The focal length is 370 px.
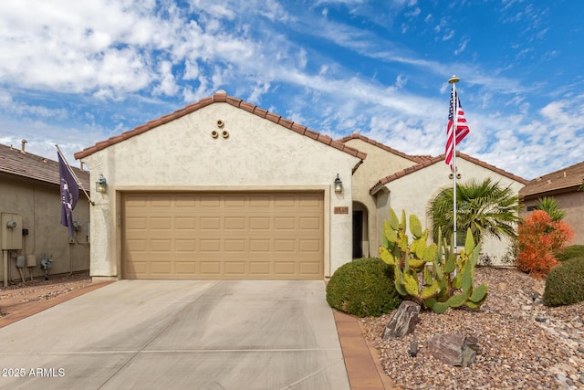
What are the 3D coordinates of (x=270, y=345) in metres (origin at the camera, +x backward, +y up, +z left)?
(-5.21, -2.13, 0.30)

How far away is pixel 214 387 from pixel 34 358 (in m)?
2.69

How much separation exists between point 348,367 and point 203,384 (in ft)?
5.59

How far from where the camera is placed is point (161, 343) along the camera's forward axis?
5320 millimetres

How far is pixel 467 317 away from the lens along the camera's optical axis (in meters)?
5.70

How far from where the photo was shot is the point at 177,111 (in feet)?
31.8

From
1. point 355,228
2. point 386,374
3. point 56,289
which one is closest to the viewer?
point 386,374

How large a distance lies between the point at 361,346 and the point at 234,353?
174 centimetres

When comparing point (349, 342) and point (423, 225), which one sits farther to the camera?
point (423, 225)

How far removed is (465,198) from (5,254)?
1284 cm

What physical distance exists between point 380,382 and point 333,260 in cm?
548

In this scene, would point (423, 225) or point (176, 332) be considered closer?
point (176, 332)

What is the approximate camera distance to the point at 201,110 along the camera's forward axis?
9.74m

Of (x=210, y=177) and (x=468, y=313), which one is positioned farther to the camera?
(x=210, y=177)

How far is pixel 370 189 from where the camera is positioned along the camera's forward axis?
14727 mm

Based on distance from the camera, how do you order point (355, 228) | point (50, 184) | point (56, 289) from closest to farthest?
point (56, 289), point (50, 184), point (355, 228)

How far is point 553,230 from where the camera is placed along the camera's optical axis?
10836mm

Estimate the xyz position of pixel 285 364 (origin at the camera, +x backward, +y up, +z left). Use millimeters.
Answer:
(-4594, -2116, 85)

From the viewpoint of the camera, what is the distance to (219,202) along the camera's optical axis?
9.91 meters

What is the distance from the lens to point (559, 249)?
10.9 metres

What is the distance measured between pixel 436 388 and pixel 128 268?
8.44 metres

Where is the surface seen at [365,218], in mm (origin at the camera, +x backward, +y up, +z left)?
(-15219, -980, -3034)

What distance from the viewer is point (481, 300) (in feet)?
19.4
